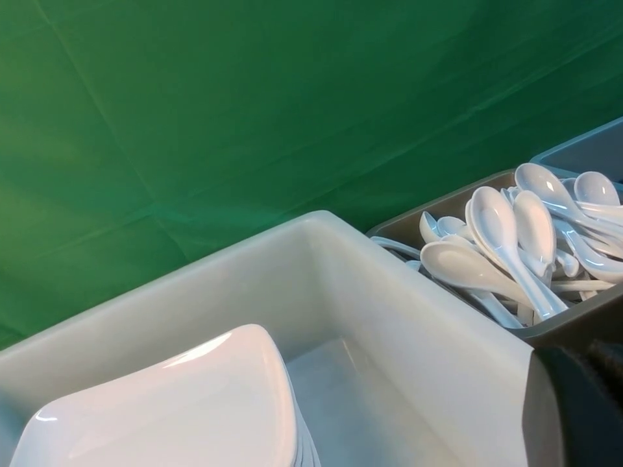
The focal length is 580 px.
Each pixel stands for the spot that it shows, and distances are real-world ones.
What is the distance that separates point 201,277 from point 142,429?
0.165 meters

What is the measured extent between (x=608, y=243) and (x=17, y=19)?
1.825 feet

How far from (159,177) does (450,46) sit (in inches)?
14.09

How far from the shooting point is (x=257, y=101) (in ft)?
2.028

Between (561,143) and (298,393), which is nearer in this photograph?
(298,393)

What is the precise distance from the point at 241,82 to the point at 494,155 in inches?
13.08

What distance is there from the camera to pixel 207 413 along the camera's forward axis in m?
0.488

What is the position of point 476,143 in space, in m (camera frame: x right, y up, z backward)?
(0.205, 0.112, -0.719)

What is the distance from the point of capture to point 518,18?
2.269 ft

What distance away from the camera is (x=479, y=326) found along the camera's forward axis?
14.14 inches

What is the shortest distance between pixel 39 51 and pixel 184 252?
231 mm

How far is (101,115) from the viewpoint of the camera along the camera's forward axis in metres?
0.573

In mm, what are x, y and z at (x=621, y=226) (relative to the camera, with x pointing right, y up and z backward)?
(280, 6, -517)

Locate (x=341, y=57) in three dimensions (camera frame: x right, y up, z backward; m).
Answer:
(0.033, 0.190, -0.634)

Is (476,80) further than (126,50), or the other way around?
(476,80)

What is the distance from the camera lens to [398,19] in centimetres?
64.3

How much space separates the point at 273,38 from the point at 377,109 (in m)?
0.140

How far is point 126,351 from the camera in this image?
1.986 ft

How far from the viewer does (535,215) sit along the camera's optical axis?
0.532 m

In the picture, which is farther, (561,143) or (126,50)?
(561,143)

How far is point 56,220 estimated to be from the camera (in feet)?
1.925
